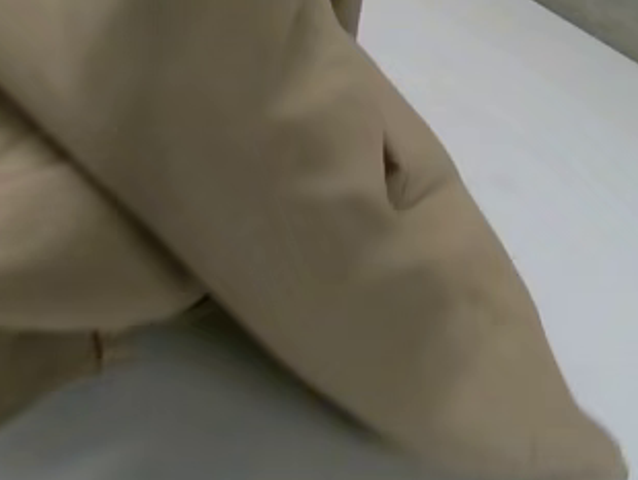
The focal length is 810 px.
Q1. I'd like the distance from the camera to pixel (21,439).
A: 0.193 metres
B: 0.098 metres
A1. A

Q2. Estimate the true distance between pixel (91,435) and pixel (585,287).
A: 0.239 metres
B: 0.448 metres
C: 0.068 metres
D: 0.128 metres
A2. A

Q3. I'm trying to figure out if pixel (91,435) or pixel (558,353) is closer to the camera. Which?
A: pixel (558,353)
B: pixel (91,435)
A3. B

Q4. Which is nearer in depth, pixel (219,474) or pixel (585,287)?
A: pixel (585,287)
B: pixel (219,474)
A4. B

